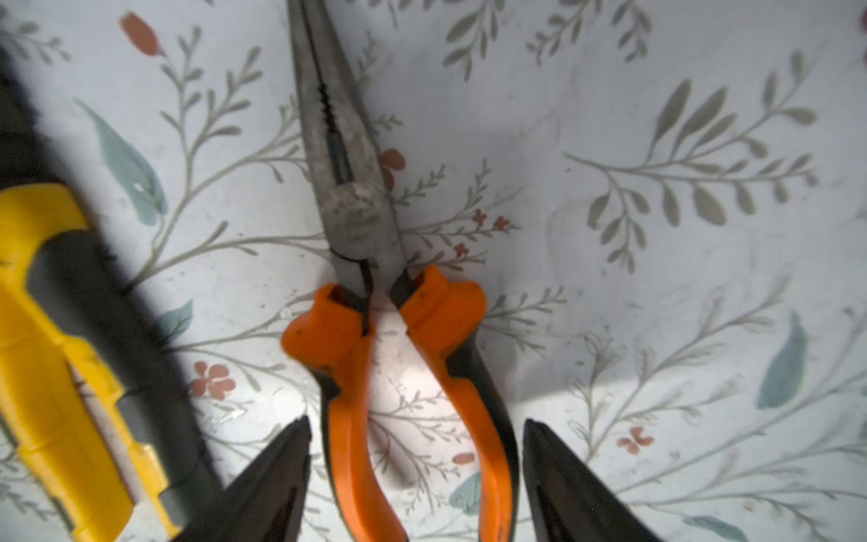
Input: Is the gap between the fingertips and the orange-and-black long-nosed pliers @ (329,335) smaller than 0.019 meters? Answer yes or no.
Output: No
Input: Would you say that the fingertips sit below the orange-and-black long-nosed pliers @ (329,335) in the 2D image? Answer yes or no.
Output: Yes
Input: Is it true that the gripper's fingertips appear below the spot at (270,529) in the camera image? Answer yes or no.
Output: No
